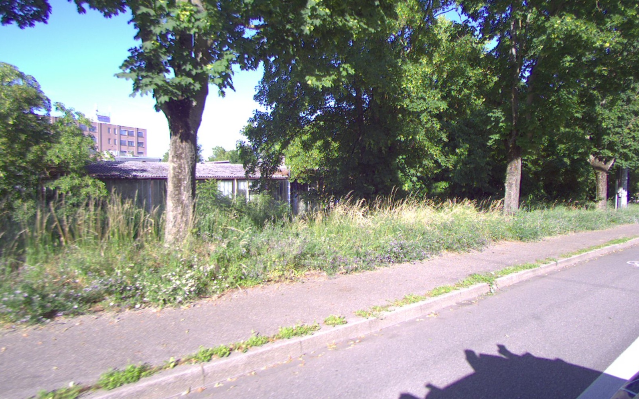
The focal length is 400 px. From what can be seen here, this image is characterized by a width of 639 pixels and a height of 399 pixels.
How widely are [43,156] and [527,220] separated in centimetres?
2279

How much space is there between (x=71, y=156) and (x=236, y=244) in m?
18.8

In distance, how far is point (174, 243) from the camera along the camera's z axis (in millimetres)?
5892

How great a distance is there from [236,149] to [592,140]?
16862mm

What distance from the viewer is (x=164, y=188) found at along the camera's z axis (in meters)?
26.8

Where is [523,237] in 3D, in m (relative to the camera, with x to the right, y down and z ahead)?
(5.84, 1.04, 11.52)

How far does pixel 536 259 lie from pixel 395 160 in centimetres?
691

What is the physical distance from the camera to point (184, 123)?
599 cm

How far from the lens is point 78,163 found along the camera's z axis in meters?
21.2

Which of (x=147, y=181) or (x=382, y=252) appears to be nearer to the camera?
(x=382, y=252)

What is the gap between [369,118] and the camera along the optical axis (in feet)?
48.6

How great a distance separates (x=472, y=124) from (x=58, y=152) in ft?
83.1

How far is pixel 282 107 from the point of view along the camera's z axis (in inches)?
498

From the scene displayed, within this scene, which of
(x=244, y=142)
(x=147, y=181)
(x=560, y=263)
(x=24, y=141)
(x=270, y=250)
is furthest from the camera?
(x=147, y=181)

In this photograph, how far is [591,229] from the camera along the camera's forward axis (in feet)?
47.9

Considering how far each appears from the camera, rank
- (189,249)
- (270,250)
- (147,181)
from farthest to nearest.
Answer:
1. (147,181)
2. (270,250)
3. (189,249)

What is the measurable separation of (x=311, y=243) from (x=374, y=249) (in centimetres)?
116

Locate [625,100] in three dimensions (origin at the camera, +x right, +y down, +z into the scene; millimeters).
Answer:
(16329, -5117, 21453)

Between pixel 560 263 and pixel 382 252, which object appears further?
pixel 560 263

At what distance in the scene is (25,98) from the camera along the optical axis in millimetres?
20762

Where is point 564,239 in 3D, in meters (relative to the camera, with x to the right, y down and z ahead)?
(7.02, 1.09, 11.54)

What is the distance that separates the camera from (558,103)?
12.6 meters

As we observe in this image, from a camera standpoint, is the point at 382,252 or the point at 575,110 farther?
the point at 575,110
